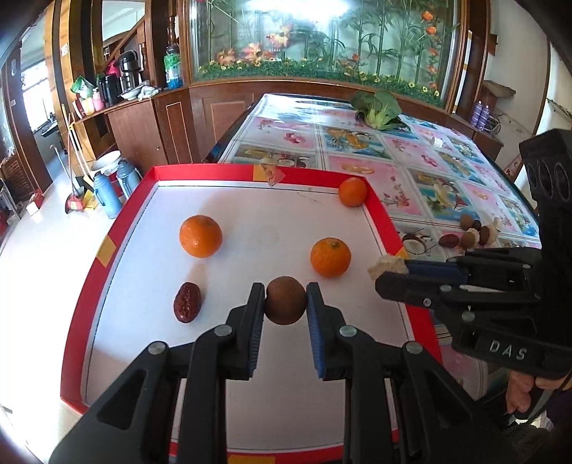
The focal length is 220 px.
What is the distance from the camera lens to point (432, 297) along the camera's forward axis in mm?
95

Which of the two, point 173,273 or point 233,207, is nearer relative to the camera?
point 173,273

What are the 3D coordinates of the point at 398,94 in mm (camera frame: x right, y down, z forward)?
(749, -920, 1075)

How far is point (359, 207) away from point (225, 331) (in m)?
0.215

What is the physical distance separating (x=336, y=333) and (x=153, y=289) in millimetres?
145

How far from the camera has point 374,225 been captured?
22.3 cm

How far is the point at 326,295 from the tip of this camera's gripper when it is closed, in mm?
50

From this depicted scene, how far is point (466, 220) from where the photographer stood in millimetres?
230

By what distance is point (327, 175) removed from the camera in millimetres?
247

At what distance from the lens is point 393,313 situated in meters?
0.157

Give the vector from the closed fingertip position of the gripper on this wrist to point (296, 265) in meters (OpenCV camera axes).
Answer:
(0.011, -0.010, 0.051)

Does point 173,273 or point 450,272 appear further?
point 173,273

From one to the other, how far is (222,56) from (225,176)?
4.248 ft

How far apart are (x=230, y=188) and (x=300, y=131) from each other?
9.53 inches

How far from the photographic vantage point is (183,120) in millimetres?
1184

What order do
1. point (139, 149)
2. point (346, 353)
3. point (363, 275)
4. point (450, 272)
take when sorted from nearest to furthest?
point (346, 353)
point (450, 272)
point (363, 275)
point (139, 149)

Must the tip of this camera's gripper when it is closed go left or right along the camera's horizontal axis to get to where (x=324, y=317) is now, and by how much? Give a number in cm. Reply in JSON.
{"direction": "right", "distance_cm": 1.8}

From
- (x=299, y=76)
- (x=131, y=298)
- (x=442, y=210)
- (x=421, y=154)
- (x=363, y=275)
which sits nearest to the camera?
(x=131, y=298)

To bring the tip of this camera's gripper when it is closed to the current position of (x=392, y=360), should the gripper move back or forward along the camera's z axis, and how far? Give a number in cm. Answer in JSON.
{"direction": "back", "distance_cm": 6.8}

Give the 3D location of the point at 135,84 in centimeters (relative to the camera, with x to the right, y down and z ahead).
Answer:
(-105.0, -106.8, 100.8)

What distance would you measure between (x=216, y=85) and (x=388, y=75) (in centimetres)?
110.5

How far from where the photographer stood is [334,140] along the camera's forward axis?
0.385m

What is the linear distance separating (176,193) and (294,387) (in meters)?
0.228

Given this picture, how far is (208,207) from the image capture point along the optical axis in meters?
0.219

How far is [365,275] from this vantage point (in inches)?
7.17

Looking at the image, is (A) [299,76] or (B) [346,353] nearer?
(B) [346,353]

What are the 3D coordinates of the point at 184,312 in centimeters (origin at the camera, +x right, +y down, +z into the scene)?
(-6.6, 5.1, 12.9)
